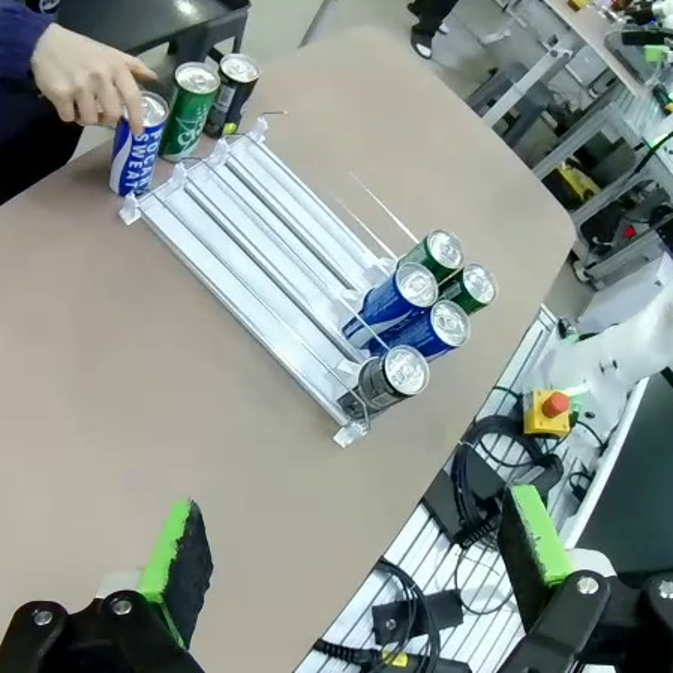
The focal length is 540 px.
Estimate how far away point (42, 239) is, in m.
0.555
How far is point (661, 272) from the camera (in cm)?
208.7
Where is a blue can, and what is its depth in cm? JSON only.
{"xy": [408, 293], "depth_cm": 54.8}
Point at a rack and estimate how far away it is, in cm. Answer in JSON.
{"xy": [242, 221], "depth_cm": 65.9}
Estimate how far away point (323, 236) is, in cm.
70.1
